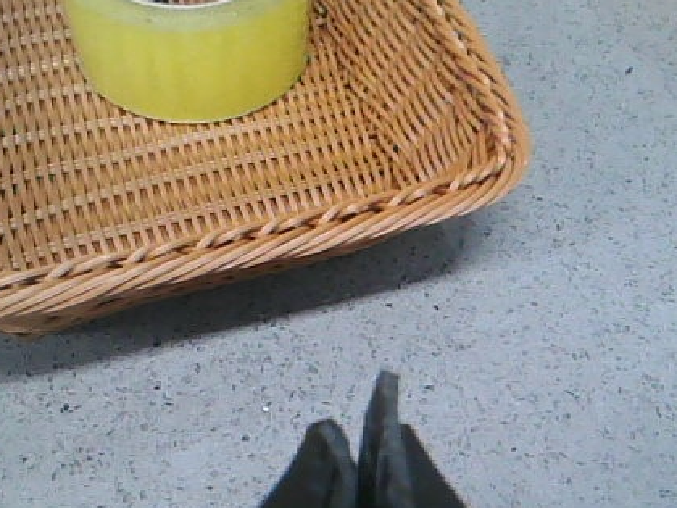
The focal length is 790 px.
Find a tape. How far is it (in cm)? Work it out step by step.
Pixel: (218, 60)
Opposite edges: (73, 34), (307, 34)
Size in pixels = 307 − 73 = 234 px
Actual size ≈ 10.1 cm
Depth = focal length × actual size / size in pixels = 790 × 10.1 / 234 = 34.1 cm
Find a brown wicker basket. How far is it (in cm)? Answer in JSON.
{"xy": [21, 205], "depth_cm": 33.5}
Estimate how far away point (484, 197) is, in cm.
27.8
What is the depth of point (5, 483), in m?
0.282
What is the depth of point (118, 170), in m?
0.349
